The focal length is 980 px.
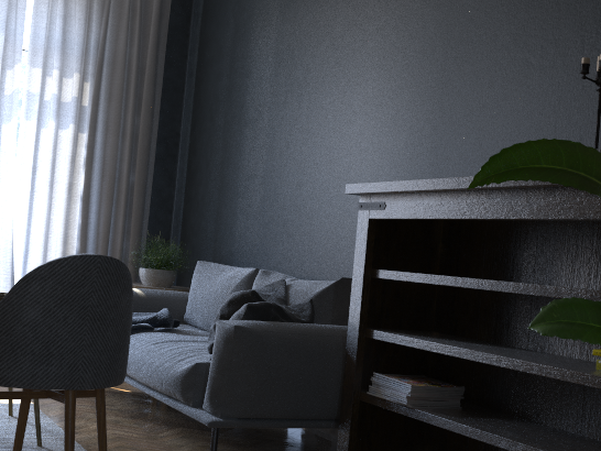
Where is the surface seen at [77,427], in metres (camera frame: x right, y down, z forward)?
(-1.02, 0.92, 4.44)

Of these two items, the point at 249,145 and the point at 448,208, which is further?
the point at 249,145

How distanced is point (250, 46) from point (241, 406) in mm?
3039

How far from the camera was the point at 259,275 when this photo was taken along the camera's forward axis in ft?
16.0

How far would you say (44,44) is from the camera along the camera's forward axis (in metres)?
6.57

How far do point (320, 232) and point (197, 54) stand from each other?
2511 millimetres

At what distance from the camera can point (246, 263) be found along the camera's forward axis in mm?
5869

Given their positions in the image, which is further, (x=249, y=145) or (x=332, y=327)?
(x=249, y=145)

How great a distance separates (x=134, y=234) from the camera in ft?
22.3

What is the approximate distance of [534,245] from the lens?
3.46 m

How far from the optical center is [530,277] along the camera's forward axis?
346cm

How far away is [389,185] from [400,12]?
1.29 m

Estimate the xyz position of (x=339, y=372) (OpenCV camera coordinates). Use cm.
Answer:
(15, 58, 386)

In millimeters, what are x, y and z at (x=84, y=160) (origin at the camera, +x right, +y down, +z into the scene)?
(-1482, -448, 6694)

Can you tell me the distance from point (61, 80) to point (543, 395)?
14.3ft

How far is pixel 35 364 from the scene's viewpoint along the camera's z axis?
3.17 metres

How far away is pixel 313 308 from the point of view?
4207 millimetres

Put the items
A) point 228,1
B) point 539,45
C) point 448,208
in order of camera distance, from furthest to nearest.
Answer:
point 228,1, point 539,45, point 448,208

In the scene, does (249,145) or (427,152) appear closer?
(427,152)

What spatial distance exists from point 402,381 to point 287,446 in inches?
43.8

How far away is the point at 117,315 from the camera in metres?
3.34

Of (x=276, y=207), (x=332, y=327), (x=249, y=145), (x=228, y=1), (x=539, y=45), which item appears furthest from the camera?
(x=228, y=1)

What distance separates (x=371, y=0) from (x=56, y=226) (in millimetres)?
2892
